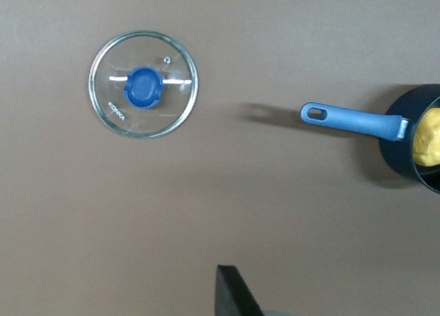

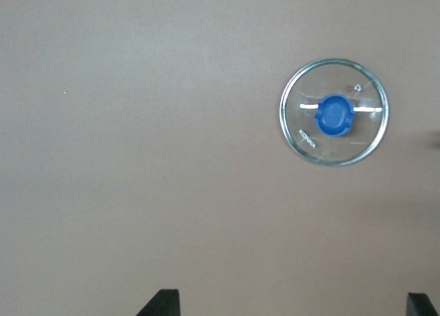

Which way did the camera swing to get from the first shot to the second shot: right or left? left
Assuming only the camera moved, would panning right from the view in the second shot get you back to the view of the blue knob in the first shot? yes
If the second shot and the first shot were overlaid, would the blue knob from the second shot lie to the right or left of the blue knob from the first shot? right
